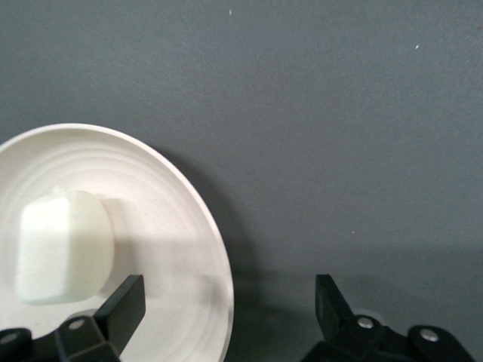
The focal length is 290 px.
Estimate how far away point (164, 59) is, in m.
0.184
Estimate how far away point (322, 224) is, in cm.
17.5
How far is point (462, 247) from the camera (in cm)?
16.4
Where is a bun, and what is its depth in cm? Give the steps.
Position in the image: (64, 245)
Endpoints: (65, 191), (65, 302)
Apparent span = 302 - 191 = 111 px
Actual span ≈ 5.6 cm
Depth = focal length · actual span / apparent span = 290 · 5.6 / 111 = 14.6 cm
